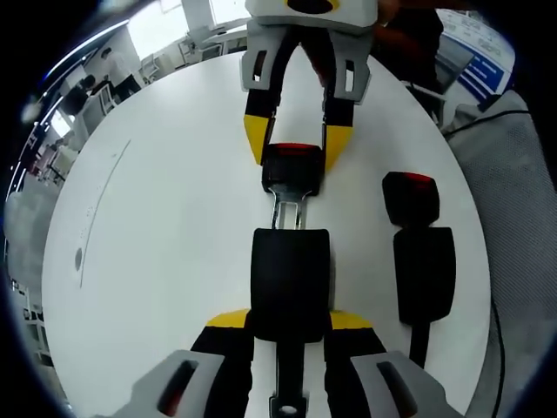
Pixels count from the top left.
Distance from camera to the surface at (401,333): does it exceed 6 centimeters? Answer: Yes
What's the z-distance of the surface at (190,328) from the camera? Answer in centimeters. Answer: 11.9 centimeters
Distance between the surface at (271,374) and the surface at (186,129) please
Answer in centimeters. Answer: 29.7 centimeters
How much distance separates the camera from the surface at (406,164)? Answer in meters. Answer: 0.168 meters
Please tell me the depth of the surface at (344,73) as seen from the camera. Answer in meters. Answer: 0.099 meters
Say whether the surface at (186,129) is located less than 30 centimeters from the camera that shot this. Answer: Yes
